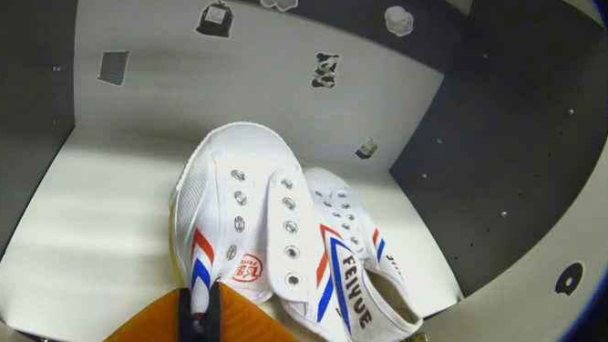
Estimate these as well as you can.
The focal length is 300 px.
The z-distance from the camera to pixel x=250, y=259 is 6 inches.
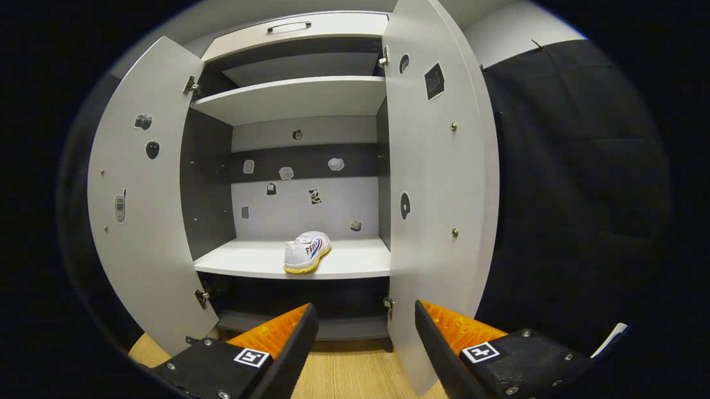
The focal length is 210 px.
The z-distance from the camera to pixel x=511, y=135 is 31 inches.
